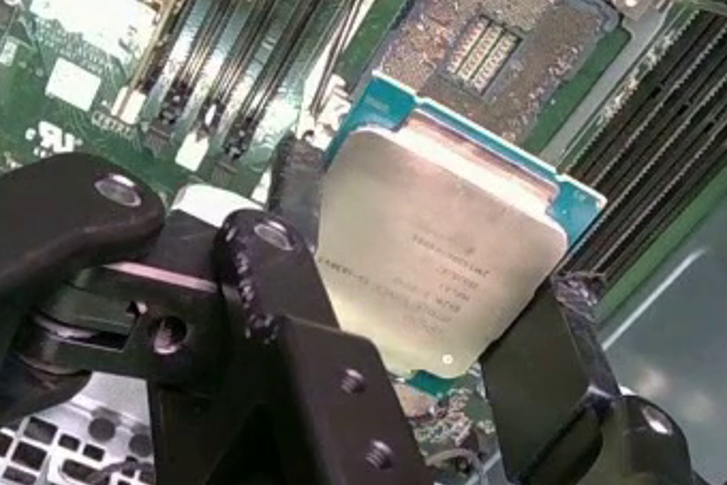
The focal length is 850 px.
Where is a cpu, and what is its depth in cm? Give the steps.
Location: (441, 246)
Opposite edges: (321, 181), (529, 299)
Apparent size = sqrt((529 - 321)^2 + (299 - 181)^2) = 239 px
Actual size: about 4.2 cm
Distance = focal length * actual size / apparent size = 850 * 4.2 / 239 = 14.9 cm
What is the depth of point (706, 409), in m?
0.231
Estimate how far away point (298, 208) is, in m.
0.125
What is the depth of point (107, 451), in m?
0.331
